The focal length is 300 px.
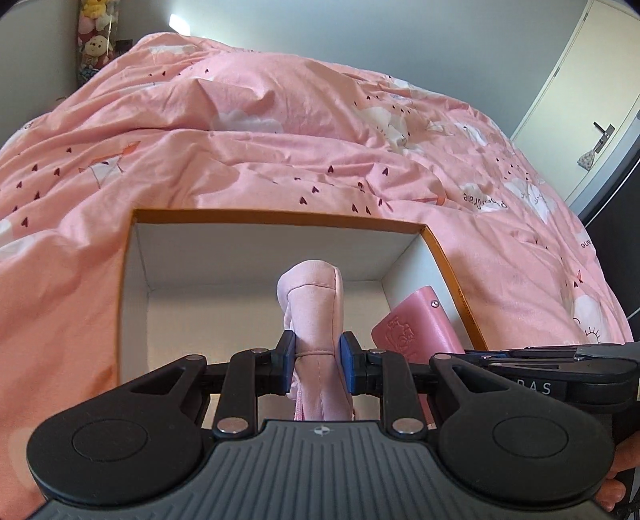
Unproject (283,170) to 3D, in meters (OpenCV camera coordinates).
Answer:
(-0.059, -0.151, 0.445)

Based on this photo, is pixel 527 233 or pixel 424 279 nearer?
pixel 424 279

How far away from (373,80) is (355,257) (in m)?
0.889

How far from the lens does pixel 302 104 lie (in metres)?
0.496

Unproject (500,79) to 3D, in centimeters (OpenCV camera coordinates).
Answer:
(133.9, -140.9, 160.7)

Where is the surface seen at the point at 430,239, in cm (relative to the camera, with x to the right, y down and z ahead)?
(12.1, -3.1, 31.7)

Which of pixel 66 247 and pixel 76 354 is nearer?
pixel 76 354

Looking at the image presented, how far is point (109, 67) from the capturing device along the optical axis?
494mm

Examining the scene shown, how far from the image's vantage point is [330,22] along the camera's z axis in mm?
1342

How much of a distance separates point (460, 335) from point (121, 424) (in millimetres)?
294

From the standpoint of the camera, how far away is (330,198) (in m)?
0.406

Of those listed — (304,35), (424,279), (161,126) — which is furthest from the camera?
(304,35)

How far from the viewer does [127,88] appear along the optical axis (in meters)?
0.417

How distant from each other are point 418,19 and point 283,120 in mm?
1660

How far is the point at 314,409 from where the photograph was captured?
0.420ft

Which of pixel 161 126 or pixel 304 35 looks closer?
pixel 161 126

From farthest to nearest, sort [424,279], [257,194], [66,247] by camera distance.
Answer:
[257,194], [424,279], [66,247]

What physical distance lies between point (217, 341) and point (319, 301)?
168 millimetres

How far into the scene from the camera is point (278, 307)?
0.327 metres

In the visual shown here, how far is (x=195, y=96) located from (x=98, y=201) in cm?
29.5

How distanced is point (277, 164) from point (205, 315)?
10.70 inches

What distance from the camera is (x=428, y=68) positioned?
1.597m

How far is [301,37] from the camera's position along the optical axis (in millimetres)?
1408
